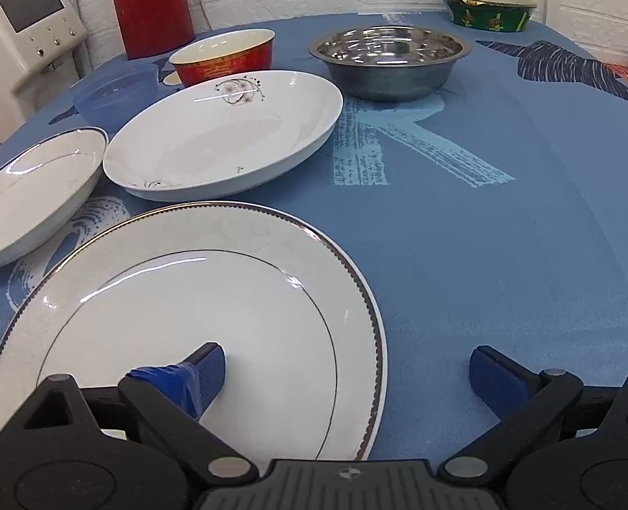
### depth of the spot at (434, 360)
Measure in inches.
Close to 6.1 in.

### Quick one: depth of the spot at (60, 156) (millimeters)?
About 324 mm from the camera.

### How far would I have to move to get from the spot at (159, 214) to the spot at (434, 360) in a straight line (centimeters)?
Close to 15.1 cm.

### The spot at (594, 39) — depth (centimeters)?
59.8 cm.

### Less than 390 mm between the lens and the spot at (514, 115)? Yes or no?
Yes.

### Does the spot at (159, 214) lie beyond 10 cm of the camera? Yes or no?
Yes.

